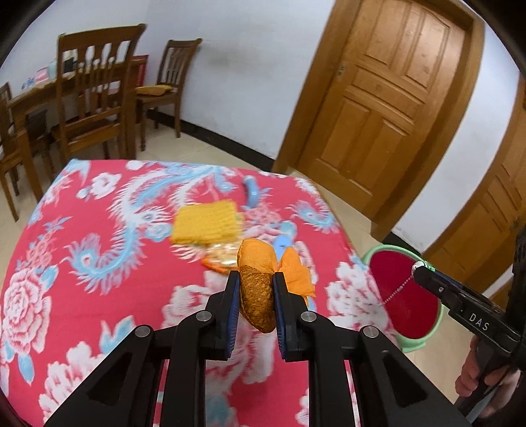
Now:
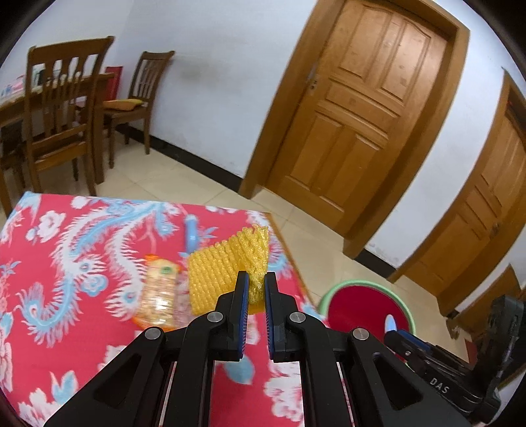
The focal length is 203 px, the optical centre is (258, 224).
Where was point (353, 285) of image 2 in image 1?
[387, 250]
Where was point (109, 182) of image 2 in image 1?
hidden
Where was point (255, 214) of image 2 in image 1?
[302, 181]
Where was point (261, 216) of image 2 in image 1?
[307, 183]
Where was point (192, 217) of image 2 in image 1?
[251, 177]
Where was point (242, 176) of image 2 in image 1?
[274, 157]
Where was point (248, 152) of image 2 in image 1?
[280, 135]
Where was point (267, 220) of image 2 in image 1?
[313, 186]
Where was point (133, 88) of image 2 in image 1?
[161, 75]
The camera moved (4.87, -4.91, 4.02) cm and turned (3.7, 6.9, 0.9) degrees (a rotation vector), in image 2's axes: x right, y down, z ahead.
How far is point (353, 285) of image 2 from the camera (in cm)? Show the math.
Match in image 1: (387, 250)
Lens distortion: too large to triangulate
Estimated depth ≈ 39.7 cm
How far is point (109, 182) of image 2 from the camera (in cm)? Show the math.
Match in image 1: hidden, so can't triangulate
Estimated depth ≈ 111.7 cm
